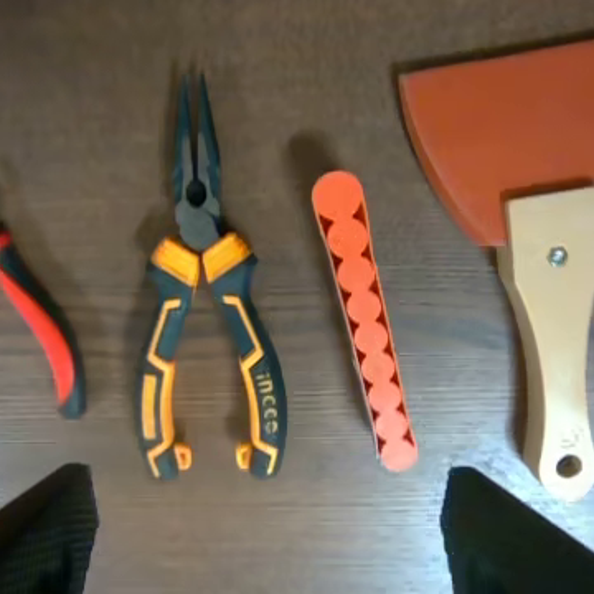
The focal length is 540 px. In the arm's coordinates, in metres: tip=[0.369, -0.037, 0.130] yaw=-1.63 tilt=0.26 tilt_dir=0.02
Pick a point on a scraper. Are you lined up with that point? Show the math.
Scraper: at (550, 215)
Going straight down, the gripper lands at: (270, 330)
Offset right in the picture ~ 0.104 m
Offset up in the picture ~ 0.047 m
Picture right, in the arm's axes = (cos(yaw), sin(yaw)) = (cos(-1.63), sin(-1.63)) = (-0.059, -0.998)
Picture up, in the arm's axes = (-sin(yaw), cos(yaw)) = (0.998, -0.059)
Move = offset right * picture right + offset up * picture up = 0.104 * (-0.059, -0.998) + 0.047 * (0.998, -0.059) = (0.041, -0.107) m
New position = tip + move = (0.369, -0.037) + (0.041, -0.107) = (0.410, -0.144) m
Length of the move = sqrt(0.041**2 + (-0.107)**2) = 0.115 m
Lined up (within 0.02 m)? 0.115 >= 0.02, so no
